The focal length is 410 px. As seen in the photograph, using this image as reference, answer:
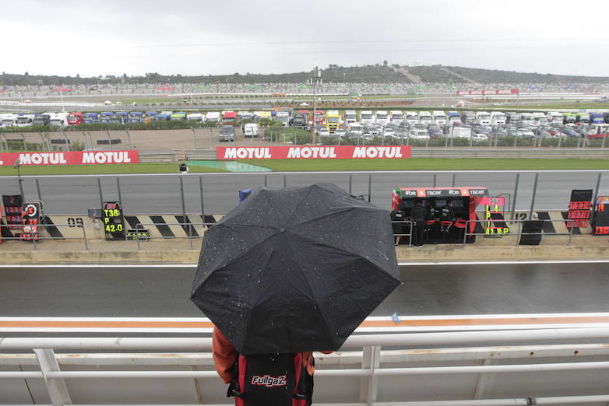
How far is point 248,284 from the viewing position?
6.04 ft

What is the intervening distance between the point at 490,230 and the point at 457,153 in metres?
18.1

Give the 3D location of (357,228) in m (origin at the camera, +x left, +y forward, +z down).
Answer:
(-0.28, 2.18, 0.14)

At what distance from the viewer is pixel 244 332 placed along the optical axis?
1.76 metres

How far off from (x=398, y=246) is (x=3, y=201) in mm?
12425

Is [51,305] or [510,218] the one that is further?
[510,218]

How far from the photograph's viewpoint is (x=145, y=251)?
1177 centimetres

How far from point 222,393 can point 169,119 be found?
5889 cm

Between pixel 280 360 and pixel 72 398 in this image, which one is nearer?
pixel 280 360

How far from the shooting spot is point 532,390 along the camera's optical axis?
2809 millimetres

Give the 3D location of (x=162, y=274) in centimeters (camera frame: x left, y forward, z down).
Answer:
(389, 1098, 197)

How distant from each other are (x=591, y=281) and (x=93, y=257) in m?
13.5

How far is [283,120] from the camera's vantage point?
54616 mm

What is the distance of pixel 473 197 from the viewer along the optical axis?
41.3ft

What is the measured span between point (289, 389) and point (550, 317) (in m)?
8.74

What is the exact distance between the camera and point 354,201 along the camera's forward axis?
2589 mm

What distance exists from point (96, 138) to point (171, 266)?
32.0 meters

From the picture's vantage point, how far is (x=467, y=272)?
435 inches

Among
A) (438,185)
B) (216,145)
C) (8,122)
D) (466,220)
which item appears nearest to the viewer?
(466,220)

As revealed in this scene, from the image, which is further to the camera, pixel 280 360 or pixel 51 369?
pixel 51 369

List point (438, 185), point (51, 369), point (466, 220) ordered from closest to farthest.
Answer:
point (51, 369), point (466, 220), point (438, 185)

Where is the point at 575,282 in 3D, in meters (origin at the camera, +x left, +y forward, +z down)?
(-6.82, 10.39, 2.02)

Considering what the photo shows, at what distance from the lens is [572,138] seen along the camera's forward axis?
103 ft
